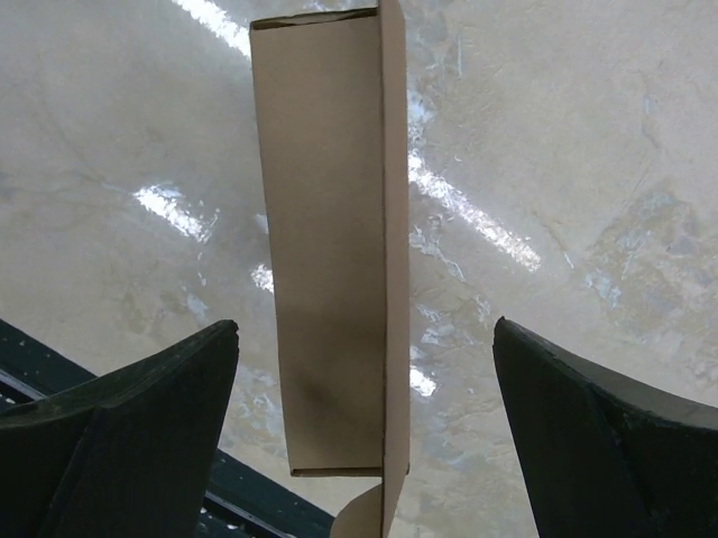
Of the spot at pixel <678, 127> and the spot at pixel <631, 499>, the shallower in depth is the spot at pixel <631, 499>.
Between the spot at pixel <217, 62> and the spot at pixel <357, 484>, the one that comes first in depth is the spot at pixel <217, 62>.
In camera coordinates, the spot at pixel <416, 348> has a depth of 28 centimeters.
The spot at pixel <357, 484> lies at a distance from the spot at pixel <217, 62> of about 27 centimeters.
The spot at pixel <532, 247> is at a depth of 27 centimeters.
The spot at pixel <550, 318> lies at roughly 28 centimeters from the camera.
